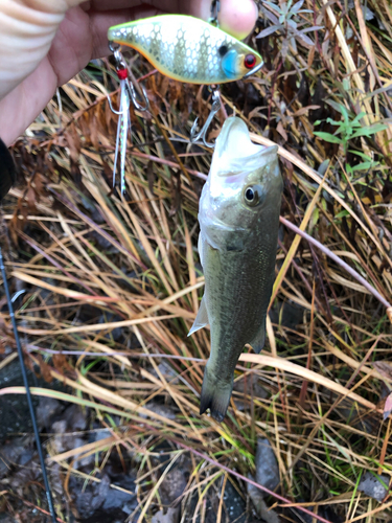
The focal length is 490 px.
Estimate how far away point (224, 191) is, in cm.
24.1
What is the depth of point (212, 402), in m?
0.279
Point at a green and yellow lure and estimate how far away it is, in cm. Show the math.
Position in the image: (187, 48)
Edge pixels: (110, 28), (258, 67)
Apparent size = √((258 − 110)² + (67 − 28)²) = 153 px
Actual size ≈ 6.9 cm
Distance from the camera = focal length × actual size / apparent size = 490 × 6.9 / 153 = 22.1 cm
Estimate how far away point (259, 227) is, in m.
0.234
